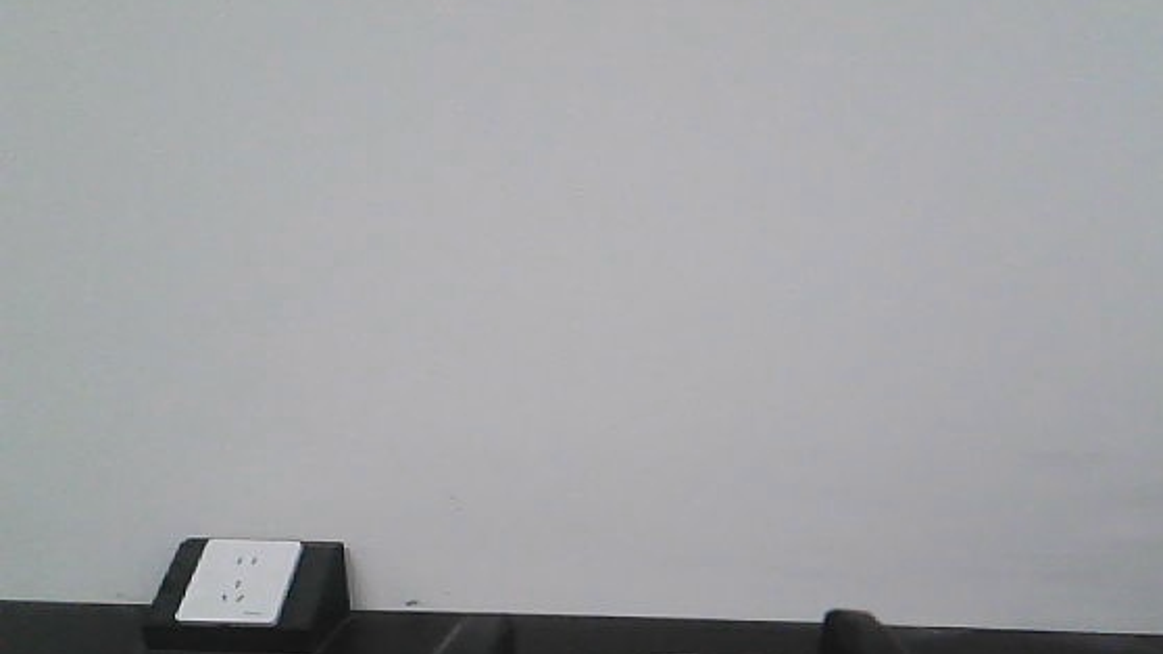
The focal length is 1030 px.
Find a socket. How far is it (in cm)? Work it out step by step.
Pixel: (238, 586)
Endpoints: (190, 582), (290, 582)
Span in the image = 290 - 190 = 100 px
True span ≈ 8.7 cm
Distance from the camera = focal length * true span / span in the image = 1030 * 8.7 / 100 = 89.6 cm
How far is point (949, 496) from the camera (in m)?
0.915
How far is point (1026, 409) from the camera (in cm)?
88.7
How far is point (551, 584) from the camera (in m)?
0.957
